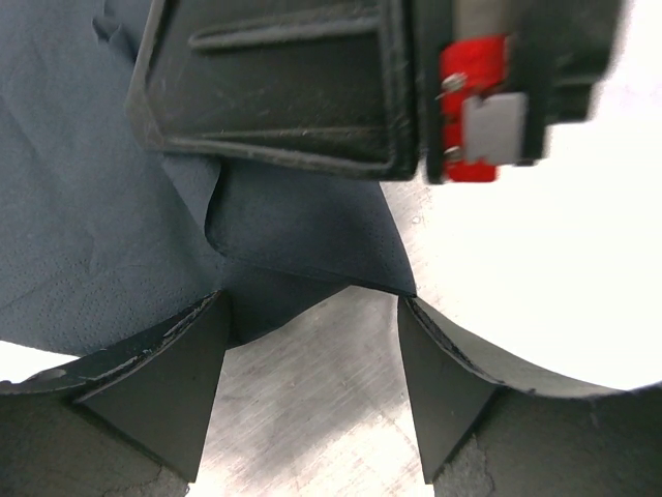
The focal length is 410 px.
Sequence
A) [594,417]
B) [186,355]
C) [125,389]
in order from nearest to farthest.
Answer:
[594,417], [125,389], [186,355]

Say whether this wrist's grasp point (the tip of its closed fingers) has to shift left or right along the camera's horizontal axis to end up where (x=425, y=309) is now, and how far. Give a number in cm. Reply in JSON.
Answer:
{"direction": "right", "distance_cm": 3.4}

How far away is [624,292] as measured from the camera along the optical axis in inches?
7.18

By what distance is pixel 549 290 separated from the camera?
176mm

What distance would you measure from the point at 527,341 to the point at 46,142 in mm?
205

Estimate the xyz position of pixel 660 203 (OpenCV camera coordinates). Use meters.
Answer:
(0.153, -0.023, 0.185)

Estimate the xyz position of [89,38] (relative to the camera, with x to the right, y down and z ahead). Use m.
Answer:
(-0.086, -0.077, 0.145)

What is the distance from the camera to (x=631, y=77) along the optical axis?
0.597ft

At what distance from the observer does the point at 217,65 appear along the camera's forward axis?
8.1cm

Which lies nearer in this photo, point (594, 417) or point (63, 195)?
point (594, 417)

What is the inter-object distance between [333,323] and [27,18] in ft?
0.51

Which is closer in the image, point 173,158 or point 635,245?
point 173,158

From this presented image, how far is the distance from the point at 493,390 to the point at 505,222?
12.3 cm

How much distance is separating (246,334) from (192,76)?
0.10 m

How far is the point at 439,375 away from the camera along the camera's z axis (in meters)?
0.10

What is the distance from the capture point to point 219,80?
0.272ft

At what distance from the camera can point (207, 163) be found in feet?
0.46

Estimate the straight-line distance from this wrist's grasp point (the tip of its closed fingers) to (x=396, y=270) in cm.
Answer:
3.2

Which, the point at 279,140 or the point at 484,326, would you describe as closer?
the point at 279,140

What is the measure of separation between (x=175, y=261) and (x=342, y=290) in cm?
6.4

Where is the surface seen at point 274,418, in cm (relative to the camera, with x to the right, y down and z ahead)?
(-2.1, 6.5, 15.8)

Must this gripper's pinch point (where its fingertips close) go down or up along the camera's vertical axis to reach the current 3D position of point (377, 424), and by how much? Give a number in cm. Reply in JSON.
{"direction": "down", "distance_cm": 5.2}

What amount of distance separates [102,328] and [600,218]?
0.689ft

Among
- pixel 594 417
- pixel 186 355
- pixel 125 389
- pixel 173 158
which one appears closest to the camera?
pixel 594 417

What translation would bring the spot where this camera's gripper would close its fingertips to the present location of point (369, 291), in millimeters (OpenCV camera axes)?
(21, -2, 14)

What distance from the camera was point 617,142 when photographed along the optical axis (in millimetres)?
181

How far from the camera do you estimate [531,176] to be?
17.4cm
